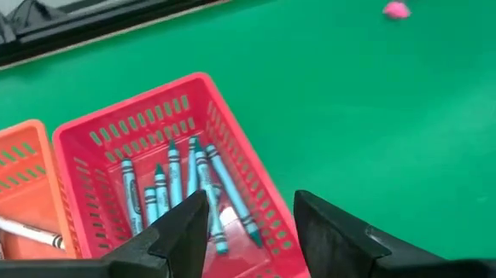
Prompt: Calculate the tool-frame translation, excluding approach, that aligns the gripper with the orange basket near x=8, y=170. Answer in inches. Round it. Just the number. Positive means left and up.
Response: [7, -1]

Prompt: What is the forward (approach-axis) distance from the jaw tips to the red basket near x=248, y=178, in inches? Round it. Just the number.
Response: 3

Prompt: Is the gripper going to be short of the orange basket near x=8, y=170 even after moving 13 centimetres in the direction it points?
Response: no

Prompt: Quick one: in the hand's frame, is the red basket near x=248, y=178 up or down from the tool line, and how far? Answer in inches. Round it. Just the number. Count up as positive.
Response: -1

